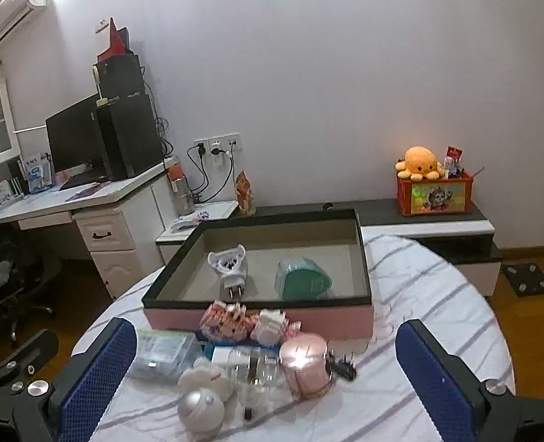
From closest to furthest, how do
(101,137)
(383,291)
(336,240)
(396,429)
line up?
(396,429) < (383,291) < (336,240) < (101,137)

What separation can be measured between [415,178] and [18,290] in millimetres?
2236

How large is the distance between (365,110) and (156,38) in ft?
3.661

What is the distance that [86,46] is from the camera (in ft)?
4.623

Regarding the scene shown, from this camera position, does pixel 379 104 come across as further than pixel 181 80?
No

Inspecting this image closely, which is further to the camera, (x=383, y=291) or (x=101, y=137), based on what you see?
(x=101, y=137)

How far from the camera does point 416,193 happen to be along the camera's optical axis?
1200 mm

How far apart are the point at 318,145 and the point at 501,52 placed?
1.076 meters

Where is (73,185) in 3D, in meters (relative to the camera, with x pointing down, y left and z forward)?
(-0.219, 1.142, 1.530)

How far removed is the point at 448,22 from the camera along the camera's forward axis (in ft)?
3.402

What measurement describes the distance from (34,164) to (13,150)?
0.286 metres

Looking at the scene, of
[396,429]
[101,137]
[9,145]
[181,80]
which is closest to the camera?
[396,429]

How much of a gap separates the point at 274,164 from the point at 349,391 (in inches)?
52.30

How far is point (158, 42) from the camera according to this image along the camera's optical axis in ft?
4.403

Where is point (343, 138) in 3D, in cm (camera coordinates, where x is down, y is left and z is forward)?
(-38.5, -33.2, 139.4)

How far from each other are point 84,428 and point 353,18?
1.508 m

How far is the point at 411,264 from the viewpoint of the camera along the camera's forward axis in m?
0.427

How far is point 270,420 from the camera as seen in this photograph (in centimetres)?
24.6

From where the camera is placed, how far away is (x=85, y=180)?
58.92 inches

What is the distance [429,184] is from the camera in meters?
1.169

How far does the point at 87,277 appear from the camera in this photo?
205.2cm

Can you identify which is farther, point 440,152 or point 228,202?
point 228,202

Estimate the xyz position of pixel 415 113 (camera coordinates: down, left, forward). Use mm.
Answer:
(-502, -662, 1266)
